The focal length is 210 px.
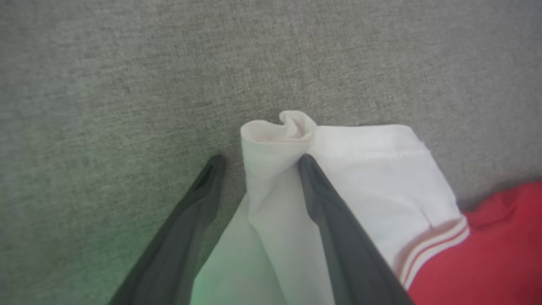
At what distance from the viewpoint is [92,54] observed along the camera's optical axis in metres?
0.078

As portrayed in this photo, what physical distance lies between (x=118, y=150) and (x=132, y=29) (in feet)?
0.155

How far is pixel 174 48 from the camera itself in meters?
0.083

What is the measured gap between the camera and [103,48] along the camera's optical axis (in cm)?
7.8

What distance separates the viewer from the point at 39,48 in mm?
72

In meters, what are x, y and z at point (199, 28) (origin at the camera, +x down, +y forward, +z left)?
(-0.047, 0.084, 0.029)

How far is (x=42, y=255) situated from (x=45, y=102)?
0.059 meters

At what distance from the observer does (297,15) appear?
9.3cm

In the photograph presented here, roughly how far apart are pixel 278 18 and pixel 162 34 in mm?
49

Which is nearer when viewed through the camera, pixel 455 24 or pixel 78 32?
pixel 78 32

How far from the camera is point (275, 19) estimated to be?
91mm

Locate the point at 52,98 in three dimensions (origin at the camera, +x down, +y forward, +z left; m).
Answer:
(-0.018, 0.075, 0.082)

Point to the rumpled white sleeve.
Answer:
[360,169]

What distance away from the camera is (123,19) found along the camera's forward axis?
0.078 m

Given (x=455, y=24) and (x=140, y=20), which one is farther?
(x=455, y=24)

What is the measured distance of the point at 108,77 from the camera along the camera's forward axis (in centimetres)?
7.9
